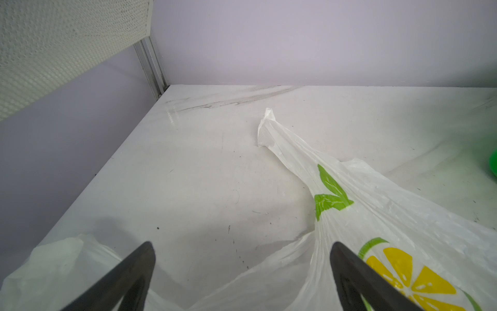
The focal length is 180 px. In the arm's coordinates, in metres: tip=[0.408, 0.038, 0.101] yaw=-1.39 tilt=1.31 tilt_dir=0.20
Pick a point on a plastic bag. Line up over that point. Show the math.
Plastic bag: at (442, 251)
Spot straight below the gripper: (249, 294)
Gap right in the image ≈ 0.169 m
Gap up in the image ≈ 0.022 m
Image right, in the arm's axes = (cos(yaw), sin(yaw)) = (cos(-1.39), sin(-1.39)) = (0.180, -0.984)
Image up, in the arm's axes = (-sin(yaw), cos(yaw)) = (0.984, 0.180)
Move = gap right × image right + gap up × image up = 0.169 × (0.180, -0.984) + 0.022 × (0.984, 0.180) = (0.052, -0.162) m
New position = tip + move = (0.408, 0.038) + (0.052, -0.162) = (0.460, -0.124) m
Distance to move = √(0.052² + (-0.162)²) = 0.170 m
Lined up already (within 0.02 m)? 0.170 ≥ 0.02, so no
